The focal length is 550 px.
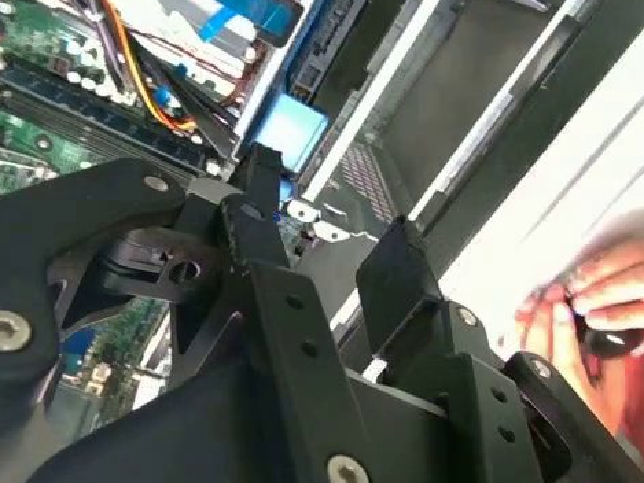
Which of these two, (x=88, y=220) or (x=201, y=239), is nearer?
(x=88, y=220)

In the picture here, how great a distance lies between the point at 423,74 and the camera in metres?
0.352

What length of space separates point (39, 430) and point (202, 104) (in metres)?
0.248

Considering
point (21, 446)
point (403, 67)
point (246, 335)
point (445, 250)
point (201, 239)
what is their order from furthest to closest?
point (403, 67) → point (445, 250) → point (201, 239) → point (246, 335) → point (21, 446)

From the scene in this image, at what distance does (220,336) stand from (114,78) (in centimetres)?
24.4

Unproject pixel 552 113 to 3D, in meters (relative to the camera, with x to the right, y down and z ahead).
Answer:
(0.084, -0.047, 0.202)

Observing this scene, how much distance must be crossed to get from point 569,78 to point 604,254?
0.930 feet

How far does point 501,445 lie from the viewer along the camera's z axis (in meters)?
0.085

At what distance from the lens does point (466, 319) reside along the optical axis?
125 millimetres

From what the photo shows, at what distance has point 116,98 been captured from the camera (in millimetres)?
321

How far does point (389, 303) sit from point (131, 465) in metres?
0.088

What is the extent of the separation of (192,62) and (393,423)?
9.98 inches

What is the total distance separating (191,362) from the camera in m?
0.104

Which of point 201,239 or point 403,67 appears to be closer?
point 201,239

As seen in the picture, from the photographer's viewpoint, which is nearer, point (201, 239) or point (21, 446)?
point (21, 446)

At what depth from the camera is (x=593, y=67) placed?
19.4cm

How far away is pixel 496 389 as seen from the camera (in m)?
0.099

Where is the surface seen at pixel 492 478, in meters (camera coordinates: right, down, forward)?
(0.024, 0.033, 0.077)

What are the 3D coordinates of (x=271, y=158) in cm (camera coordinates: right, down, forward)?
(-1.4, -2.2, 14.7)

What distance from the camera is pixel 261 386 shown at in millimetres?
77

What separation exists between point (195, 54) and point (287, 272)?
0.748 feet

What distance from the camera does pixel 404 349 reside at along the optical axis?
127 mm

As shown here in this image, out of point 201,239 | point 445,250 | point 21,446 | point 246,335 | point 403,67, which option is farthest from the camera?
point 403,67
